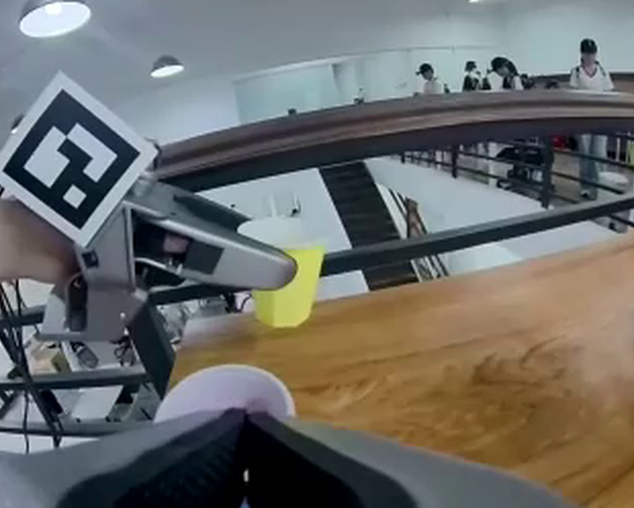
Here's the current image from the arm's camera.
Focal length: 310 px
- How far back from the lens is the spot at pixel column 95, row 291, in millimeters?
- About 161 mm from the camera.
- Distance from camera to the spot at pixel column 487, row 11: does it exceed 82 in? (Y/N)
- Y
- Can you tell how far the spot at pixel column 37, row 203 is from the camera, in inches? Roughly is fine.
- 4 in or so.
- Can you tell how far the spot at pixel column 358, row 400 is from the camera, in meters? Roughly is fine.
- That's 0.26 m.
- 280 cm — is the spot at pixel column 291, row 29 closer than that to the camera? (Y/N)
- N
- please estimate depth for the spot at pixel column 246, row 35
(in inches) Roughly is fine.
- Roughly 174 in from the viewpoint.
